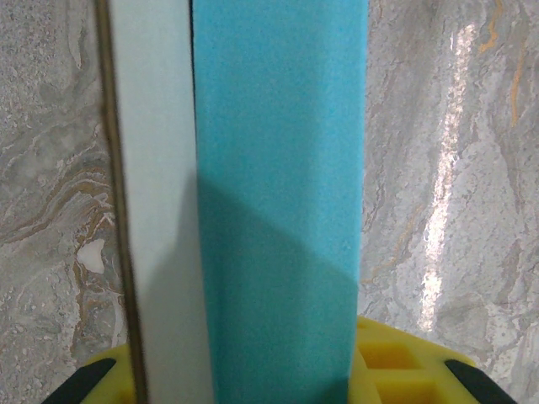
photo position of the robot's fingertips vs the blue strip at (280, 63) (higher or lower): lower
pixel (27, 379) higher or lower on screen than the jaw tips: lower
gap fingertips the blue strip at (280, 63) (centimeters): 7.0
